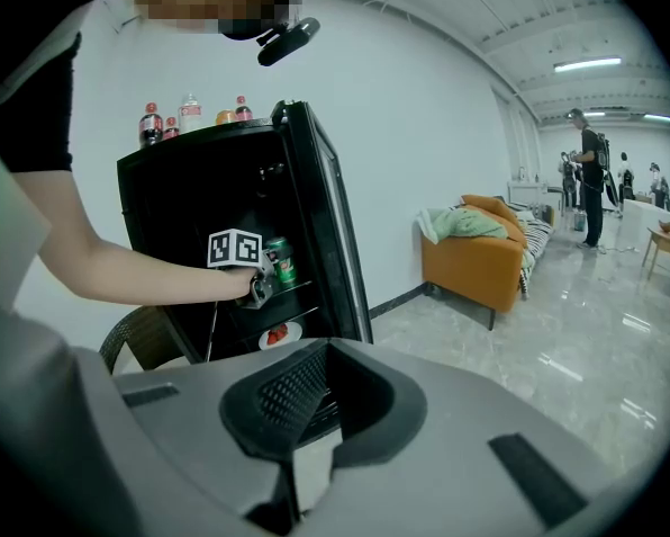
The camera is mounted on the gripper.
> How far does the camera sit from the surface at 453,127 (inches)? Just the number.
41.2
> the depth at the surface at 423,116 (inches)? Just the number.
36.4
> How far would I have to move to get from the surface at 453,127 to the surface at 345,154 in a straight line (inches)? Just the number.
47.2
